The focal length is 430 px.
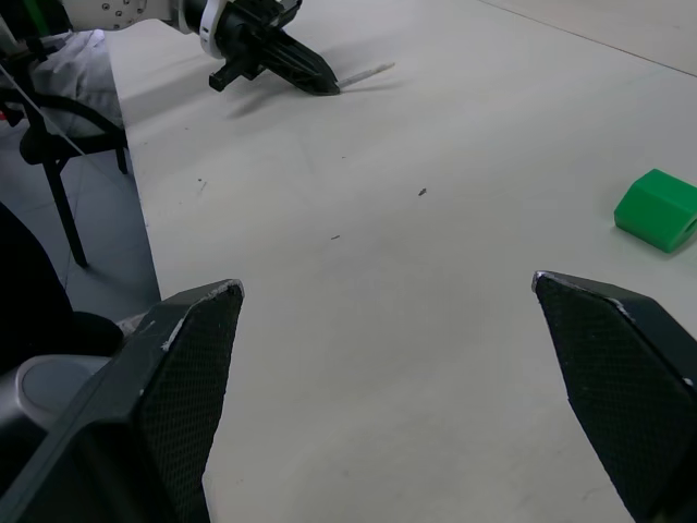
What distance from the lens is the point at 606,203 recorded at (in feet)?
0.753

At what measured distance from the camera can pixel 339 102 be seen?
1.149 ft

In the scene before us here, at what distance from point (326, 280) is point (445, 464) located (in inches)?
4.12

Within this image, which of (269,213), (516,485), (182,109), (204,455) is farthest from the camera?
(182,109)

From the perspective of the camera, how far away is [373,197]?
0.861 feet

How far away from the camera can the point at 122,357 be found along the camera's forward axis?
0.064 metres

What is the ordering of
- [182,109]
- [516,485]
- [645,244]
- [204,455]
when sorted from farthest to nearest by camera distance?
[182,109] → [645,244] → [516,485] → [204,455]

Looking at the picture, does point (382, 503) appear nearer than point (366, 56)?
Yes

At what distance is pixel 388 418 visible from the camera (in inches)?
6.70

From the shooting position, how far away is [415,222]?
24.2cm

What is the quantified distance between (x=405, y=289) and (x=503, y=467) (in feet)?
0.296

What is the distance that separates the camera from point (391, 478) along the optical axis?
6.09 inches

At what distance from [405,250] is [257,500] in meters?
0.134

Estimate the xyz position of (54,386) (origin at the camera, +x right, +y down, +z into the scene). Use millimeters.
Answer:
(-236, 104, 345)

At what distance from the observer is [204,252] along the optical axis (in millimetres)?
255

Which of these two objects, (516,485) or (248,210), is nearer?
(516,485)

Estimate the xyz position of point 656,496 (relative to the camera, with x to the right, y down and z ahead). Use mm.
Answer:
(48, 37, 65)

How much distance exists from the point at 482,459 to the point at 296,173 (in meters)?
0.209

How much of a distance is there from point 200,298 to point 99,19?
36.4 centimetres

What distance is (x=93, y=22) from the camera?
336mm

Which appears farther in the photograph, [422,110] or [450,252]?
[422,110]

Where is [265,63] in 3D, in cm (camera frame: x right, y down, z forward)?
(-6.8, -16.3, 35.8)

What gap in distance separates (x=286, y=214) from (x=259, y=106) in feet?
0.500
